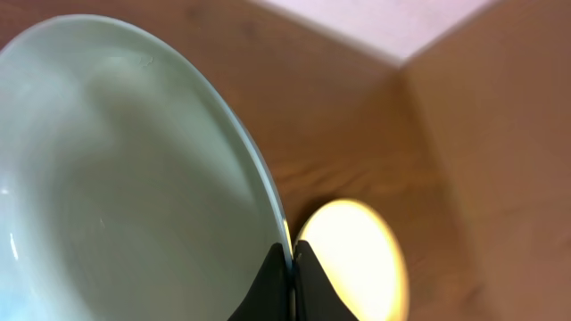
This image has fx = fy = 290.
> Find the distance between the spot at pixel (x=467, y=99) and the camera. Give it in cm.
roughly 59.2 cm
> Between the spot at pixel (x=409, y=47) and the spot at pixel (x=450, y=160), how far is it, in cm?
roughly 28.2 cm
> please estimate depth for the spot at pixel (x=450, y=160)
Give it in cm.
roughly 61.4 cm
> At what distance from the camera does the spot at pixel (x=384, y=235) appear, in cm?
roughly 44.4 cm
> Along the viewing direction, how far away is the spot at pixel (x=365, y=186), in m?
roughly 0.477 m
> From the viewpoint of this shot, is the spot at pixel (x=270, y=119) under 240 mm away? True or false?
false
